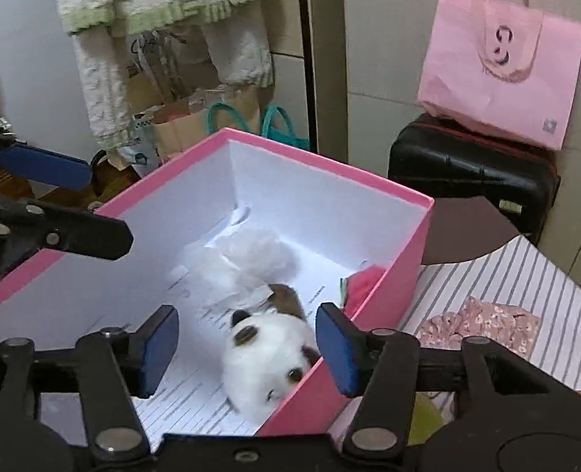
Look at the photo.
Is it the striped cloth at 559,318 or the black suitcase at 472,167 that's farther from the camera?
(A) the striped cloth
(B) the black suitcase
B
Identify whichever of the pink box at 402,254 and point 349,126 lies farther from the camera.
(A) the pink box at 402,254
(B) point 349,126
B
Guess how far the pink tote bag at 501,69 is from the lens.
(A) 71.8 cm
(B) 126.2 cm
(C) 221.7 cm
A
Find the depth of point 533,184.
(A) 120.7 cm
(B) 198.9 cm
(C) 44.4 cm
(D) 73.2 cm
D
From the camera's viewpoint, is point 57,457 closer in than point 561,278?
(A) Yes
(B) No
A
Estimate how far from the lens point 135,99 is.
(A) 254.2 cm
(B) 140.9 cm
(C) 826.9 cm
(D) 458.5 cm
B
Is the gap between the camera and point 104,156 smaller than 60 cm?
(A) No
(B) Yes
A
